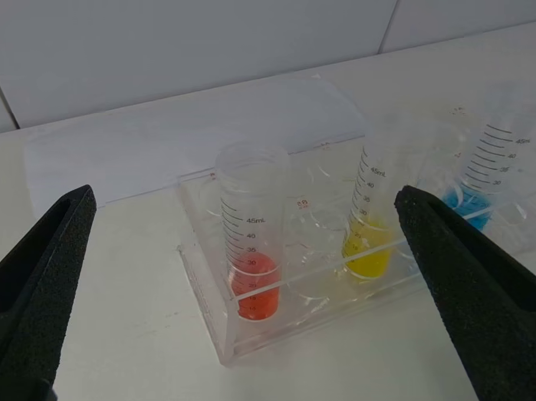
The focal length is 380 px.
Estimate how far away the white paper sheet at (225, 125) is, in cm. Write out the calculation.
Physical size ~ 30.6 cm
Endpoints: (27, 179), (342, 94)
Size in pixels = sqrt((342 - 27)**2 + (179 - 94)**2) = 326 px
Depth = focal length * physical size / size in pixels = 380 * 30.6 / 326 = 35.7 cm
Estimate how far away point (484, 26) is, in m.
0.469
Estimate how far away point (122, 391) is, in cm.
21.5
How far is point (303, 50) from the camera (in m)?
0.400
